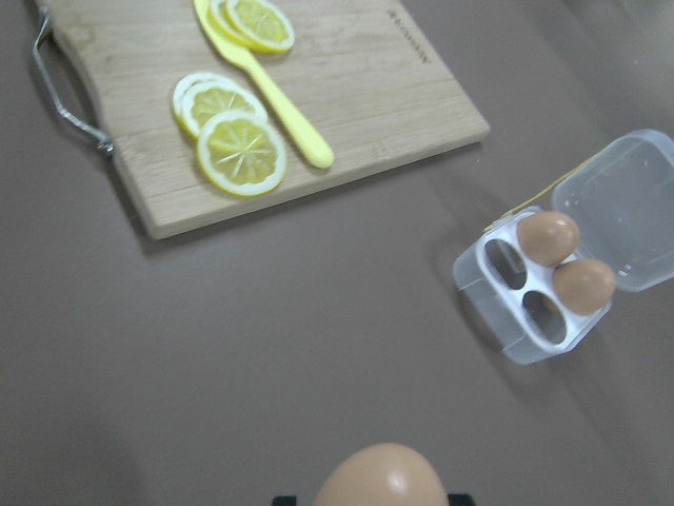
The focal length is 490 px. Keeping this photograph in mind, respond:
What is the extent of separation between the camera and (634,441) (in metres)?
0.392

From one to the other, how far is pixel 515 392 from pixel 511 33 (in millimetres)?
504

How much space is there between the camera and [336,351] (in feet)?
1.016

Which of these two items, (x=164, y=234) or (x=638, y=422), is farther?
(x=638, y=422)

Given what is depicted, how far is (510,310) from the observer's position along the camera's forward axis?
35.8 centimetres

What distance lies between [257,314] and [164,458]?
94 millimetres

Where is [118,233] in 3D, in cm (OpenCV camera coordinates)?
(-12.6, -1.3, 28.3)

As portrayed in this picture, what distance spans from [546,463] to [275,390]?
0.668ft

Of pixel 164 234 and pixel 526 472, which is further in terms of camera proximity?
pixel 526 472

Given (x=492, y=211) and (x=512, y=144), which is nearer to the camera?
(x=492, y=211)

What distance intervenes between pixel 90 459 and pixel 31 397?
0.040 m

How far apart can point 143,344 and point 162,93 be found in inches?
6.64

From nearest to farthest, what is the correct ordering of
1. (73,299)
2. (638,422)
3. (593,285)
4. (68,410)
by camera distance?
1. (68,410)
2. (73,299)
3. (593,285)
4. (638,422)

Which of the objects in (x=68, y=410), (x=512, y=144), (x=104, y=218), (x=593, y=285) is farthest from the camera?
(x=512, y=144)

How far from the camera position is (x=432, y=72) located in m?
0.490

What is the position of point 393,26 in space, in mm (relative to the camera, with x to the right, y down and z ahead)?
(57, -235, 503)

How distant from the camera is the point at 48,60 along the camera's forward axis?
12.77 inches

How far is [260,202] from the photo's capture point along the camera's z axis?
32.5cm

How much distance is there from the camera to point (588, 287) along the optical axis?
0.358 meters

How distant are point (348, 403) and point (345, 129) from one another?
210 mm

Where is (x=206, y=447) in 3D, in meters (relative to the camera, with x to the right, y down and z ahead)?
(-0.066, 0.097, 0.248)

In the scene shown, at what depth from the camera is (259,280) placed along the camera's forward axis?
0.310m

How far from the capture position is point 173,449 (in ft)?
0.790
